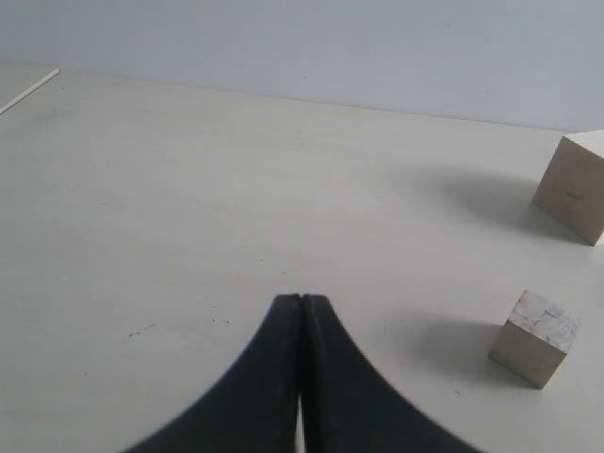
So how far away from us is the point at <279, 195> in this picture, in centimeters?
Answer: 46.2
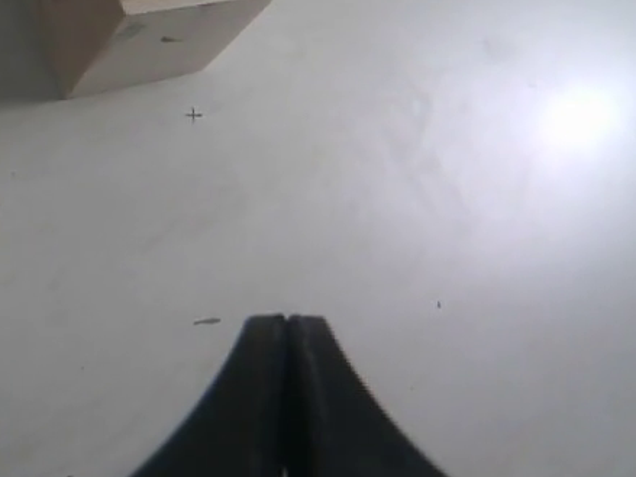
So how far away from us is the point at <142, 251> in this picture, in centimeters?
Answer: 32.6
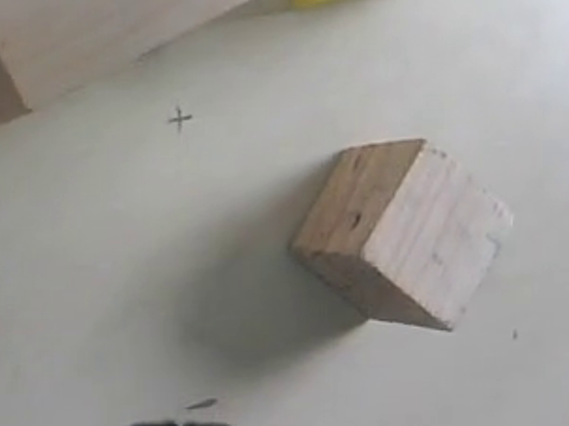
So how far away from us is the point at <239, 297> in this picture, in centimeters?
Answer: 34.5
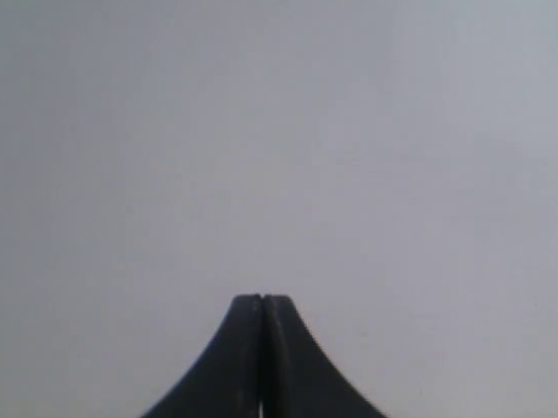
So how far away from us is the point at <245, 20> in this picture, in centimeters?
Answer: 62.9
